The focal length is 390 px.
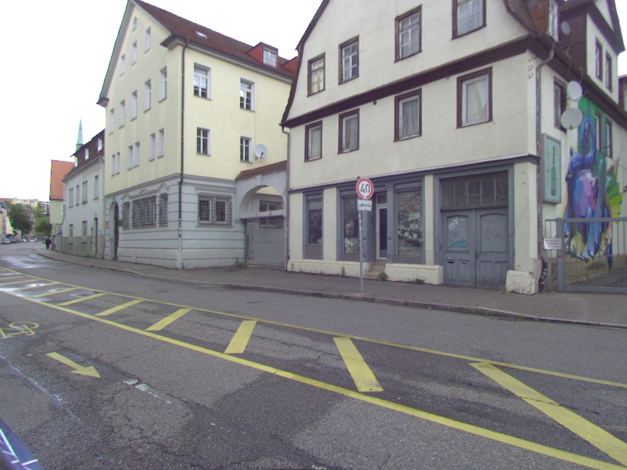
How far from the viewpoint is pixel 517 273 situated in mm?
10627

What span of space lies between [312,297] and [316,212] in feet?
20.7

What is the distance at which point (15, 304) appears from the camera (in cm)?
920

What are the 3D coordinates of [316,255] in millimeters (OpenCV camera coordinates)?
(99, 824, 16361)

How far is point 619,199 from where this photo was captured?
16.8 m

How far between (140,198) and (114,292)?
12.3m

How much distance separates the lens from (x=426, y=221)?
12.7 metres

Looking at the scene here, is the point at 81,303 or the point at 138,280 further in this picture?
the point at 138,280

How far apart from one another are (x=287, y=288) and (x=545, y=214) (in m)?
7.76

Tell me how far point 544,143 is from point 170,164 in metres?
15.9

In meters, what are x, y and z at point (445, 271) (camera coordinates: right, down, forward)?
(4.20, 1.13, 12.50)

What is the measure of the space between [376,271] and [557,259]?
18.4ft

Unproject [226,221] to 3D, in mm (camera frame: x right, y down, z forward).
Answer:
(-4661, -680, 20890)

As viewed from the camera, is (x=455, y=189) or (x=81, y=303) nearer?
(x=81, y=303)

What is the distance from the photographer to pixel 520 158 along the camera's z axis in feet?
34.9

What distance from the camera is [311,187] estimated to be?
16662 mm

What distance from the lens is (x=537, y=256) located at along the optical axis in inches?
424

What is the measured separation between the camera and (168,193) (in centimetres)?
1961

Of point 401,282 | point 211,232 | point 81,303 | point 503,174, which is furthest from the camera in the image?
point 211,232

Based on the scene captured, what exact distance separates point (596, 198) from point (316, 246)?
34.9 ft

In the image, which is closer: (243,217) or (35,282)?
(35,282)

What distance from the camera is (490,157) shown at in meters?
11.3

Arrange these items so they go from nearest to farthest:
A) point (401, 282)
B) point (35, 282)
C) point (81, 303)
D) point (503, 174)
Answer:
1. point (81, 303)
2. point (503, 174)
3. point (401, 282)
4. point (35, 282)
